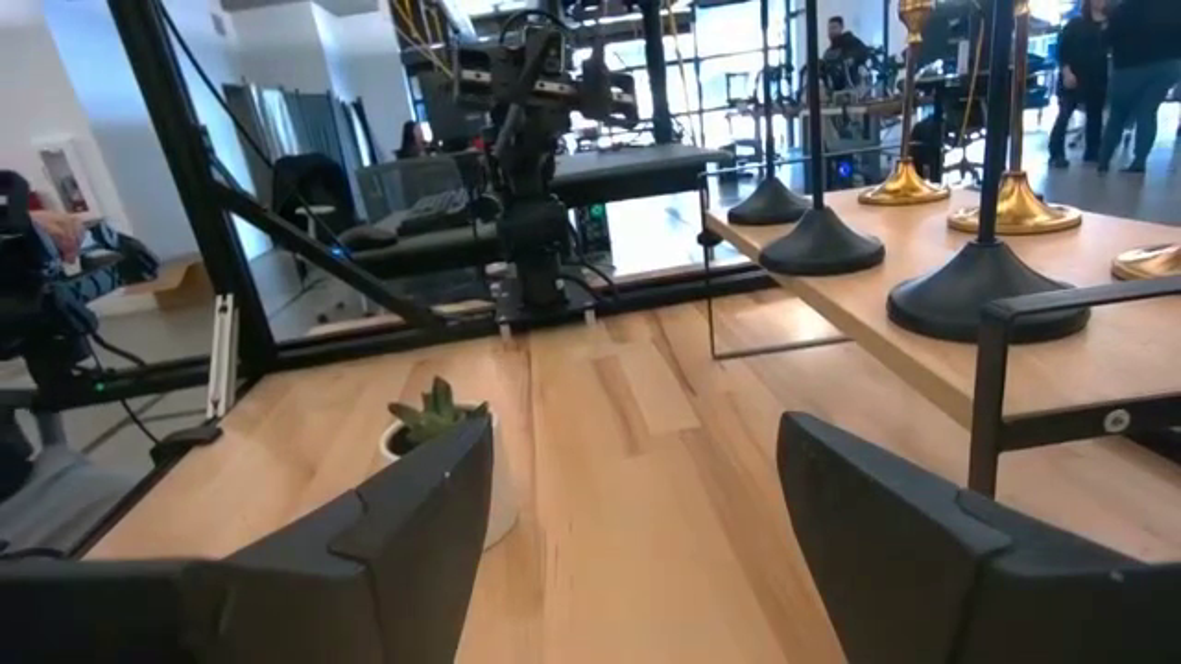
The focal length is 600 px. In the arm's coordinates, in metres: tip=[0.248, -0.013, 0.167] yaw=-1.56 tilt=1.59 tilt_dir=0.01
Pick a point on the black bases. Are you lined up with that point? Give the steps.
Black bases: at (975, 286)
Spot straight below the gripper: below the picture
Gap right in the picture ≈ 0.136 m
Gap up in the picture ≈ 0.125 m
Picture right, in the arm's axes = (cos(yaw), sin(yaw)) = (cos(-1.56), sin(-1.56)) = (0.011, -1.000)
Picture up, in the arm's axes = (-sin(yaw), cos(yaw)) = (1.000, 0.011)
Move = gap right × picture right + gap up × picture up = 0.136 × (0.011, -1.000) + 0.125 × (1.000, 0.011) = (0.126, -0.135) m
New position = tip + move = (0.248, -0.013) + (0.126, -0.135) = (0.374, -0.148) m
Length of the move = √(0.126² + (-0.135)²) = 0.185 m
Lined up (within 0.02 m)? 0.185 ≥ 0.02, so no
